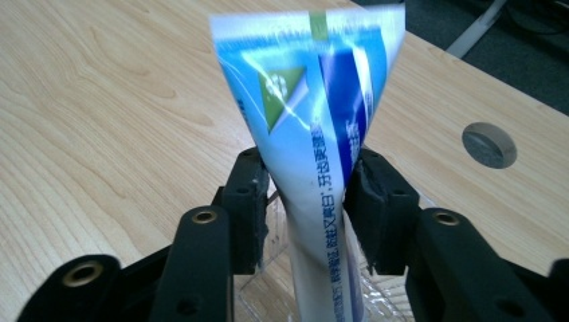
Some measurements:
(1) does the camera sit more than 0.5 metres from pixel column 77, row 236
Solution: No
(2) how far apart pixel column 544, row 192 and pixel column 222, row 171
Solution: 0.274 metres
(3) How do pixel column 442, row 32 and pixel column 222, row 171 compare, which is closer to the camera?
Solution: Pixel column 222, row 171
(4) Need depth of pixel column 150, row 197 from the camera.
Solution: 0.231 metres
